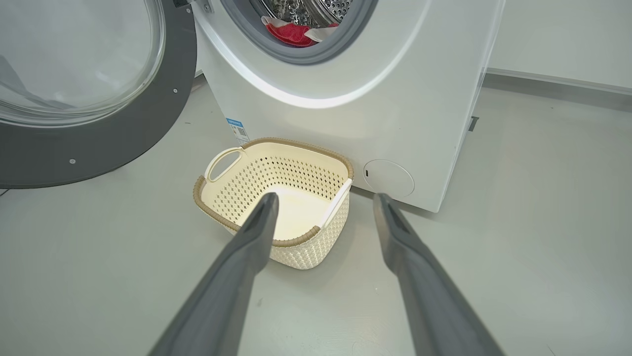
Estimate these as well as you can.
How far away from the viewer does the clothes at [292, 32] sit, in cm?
Approximately 49.3 centimeters.
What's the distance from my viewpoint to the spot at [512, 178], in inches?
Around 23.9 inches.
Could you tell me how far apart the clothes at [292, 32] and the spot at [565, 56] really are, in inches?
It's about 33.6 inches.
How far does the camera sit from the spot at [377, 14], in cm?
Depth: 34.3 centimeters.
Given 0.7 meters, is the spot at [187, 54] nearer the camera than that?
yes
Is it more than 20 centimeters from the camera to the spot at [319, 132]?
yes
